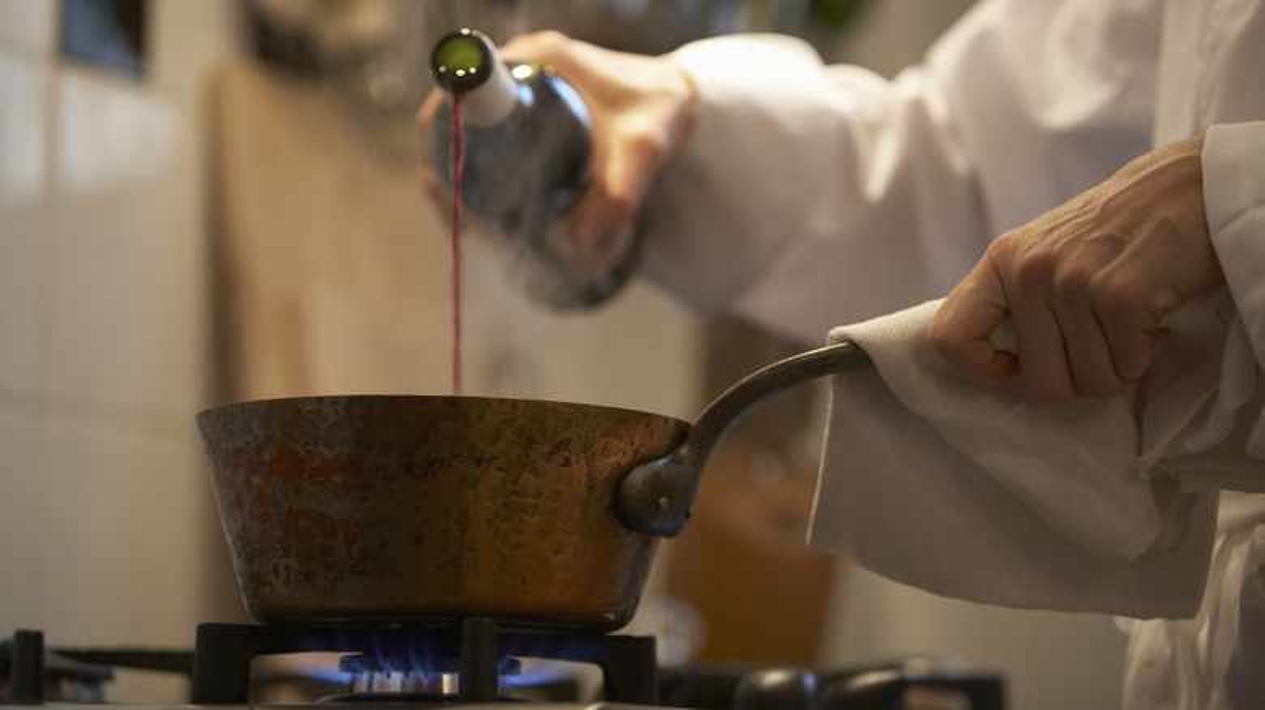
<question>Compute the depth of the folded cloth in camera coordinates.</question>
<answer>89.8 cm</answer>
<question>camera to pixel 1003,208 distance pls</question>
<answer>132.8 cm</answer>
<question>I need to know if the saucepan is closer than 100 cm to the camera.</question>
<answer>yes</answer>
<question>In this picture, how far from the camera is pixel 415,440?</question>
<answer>85.6 cm</answer>
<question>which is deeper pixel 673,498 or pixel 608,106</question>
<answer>pixel 608,106</answer>
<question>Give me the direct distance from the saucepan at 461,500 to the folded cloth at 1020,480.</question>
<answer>23.3 cm</answer>
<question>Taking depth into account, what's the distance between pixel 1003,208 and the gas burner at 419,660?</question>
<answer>58.0 cm</answer>
